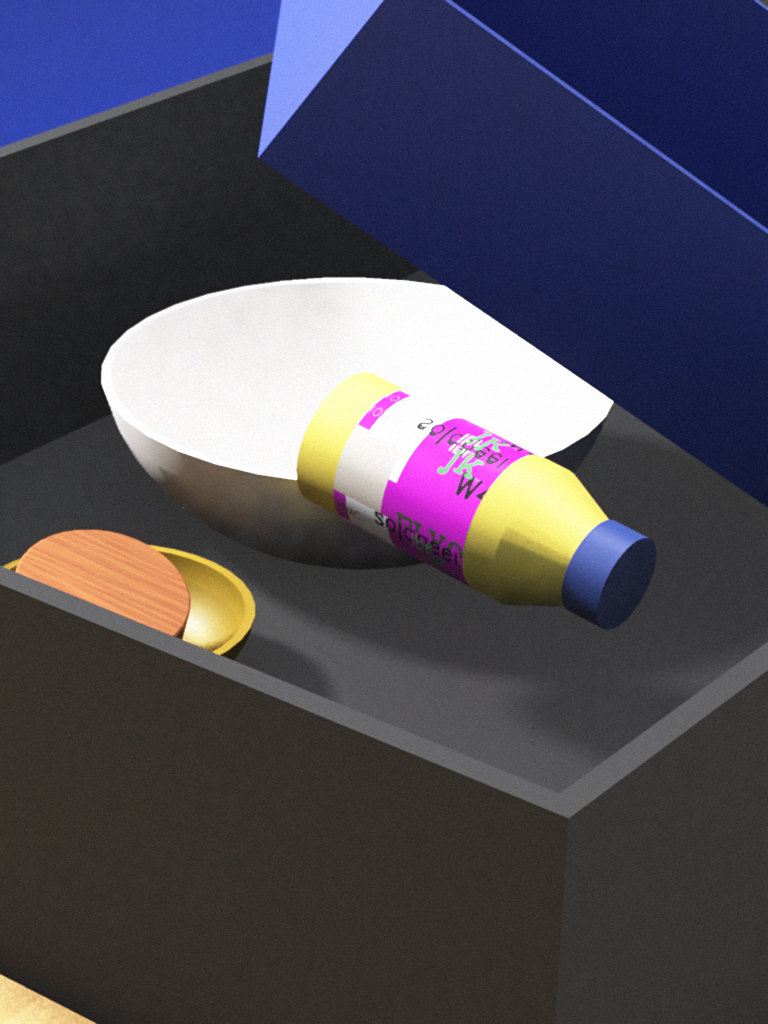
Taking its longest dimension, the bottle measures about 4.5 inches.
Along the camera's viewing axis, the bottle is 33.3 inches out.
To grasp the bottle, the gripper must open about 1.7 inches.
